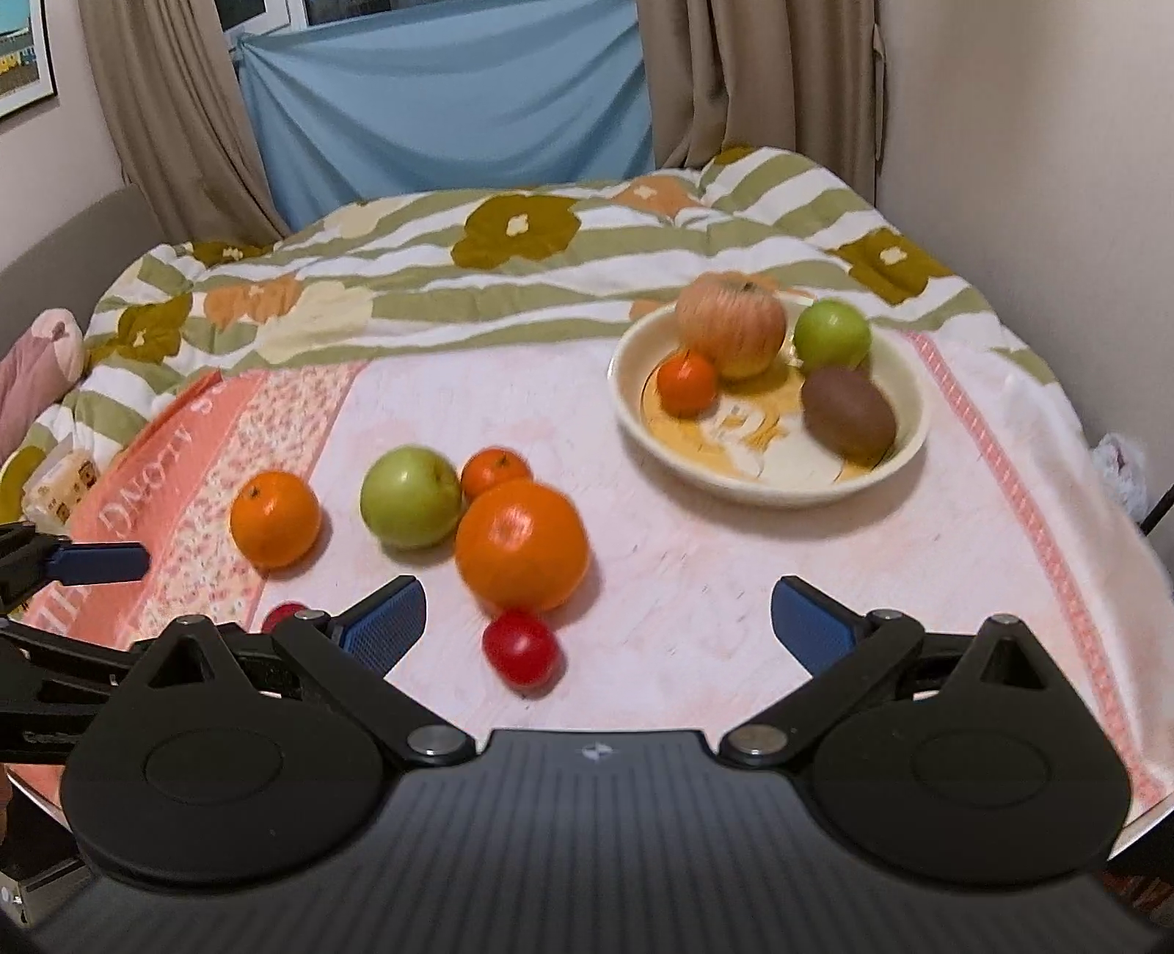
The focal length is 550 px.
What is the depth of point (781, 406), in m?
0.332
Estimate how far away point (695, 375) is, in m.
0.320
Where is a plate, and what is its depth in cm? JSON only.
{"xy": [752, 448], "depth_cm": 30.8}
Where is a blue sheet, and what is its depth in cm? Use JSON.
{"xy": [450, 94], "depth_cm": 122.9}
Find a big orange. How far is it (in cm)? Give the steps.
Pixel: (523, 555)
Endpoints: (468, 508), (576, 586)
Size in pixels = √((576 - 468)² + (586 - 508)²) = 133 px
Actual size ≈ 6.0 cm
Depth = focal length · actual size / size in pixels = 550 · 6.0 / 133 = 24.8 cm
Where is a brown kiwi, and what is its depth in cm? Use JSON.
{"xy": [850, 415], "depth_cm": 27.9}
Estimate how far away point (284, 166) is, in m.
1.288
